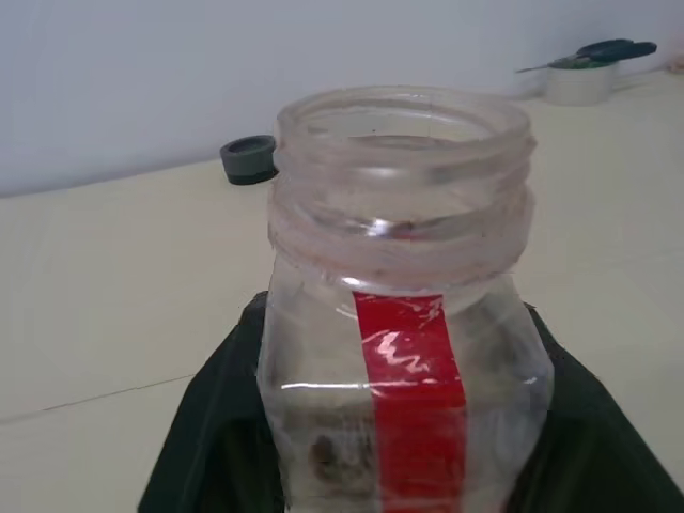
<question>How far off is the spot at [649, 44] from whoever took this picture?</question>
<answer>About 519 mm</answer>
<question>How far from the camera would you say the spot at [604, 68] is?</question>
<answer>About 517 mm</answer>
<question>Depth of the spot at [619, 424] from the viewer?</question>
<answer>About 63 mm</answer>
<question>If I'm looking through this camera, how far away is the spot at [285, 432]?</question>
<answer>About 61 mm</answer>
<question>Find the depth of the spot at [295, 460].</question>
<answer>About 63 mm</answer>
<question>For the spot at [265, 354] and the spot at [120, 383], whose distance to the camera is larger?</question>
<answer>The spot at [120, 383]</answer>
